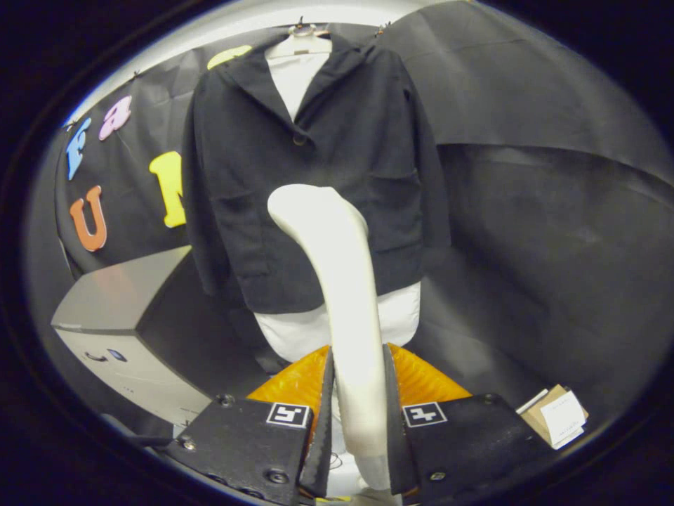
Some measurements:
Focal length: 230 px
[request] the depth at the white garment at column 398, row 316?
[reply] Approx. 43.0 cm.
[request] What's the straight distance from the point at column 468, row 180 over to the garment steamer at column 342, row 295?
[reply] Approx. 50.4 cm.
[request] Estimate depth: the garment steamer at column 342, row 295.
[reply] Approx. 13.0 cm.
